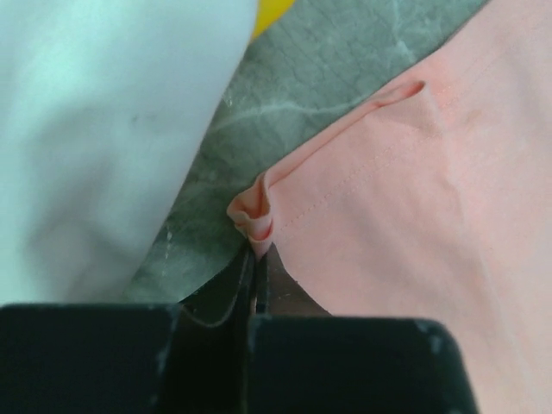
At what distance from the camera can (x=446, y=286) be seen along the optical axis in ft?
0.62

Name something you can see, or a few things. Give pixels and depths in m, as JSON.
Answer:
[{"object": "hem", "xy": [251, 211], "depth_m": 0.150}, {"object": "white cloth", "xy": [94, 129], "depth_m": 0.115}]

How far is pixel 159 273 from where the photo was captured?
5.86 inches

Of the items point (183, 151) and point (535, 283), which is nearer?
point (183, 151)

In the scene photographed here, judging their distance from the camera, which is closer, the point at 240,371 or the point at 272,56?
the point at 240,371

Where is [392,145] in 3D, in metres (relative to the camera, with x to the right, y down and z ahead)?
(0.056, -0.030, 0.161)

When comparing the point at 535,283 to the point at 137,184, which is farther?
the point at 535,283

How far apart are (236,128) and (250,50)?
3.2 cm

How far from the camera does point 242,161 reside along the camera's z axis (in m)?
0.15

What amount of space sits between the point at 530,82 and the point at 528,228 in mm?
82

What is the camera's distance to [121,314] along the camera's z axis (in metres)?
0.03

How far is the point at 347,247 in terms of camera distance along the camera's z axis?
6.56 inches

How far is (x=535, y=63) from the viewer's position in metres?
0.17

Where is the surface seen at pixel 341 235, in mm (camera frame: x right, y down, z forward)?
(32, 13, 164)

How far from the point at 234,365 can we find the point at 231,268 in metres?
0.05

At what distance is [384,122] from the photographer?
157mm

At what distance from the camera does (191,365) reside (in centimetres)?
4.4

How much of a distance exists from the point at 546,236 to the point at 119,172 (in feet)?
0.77
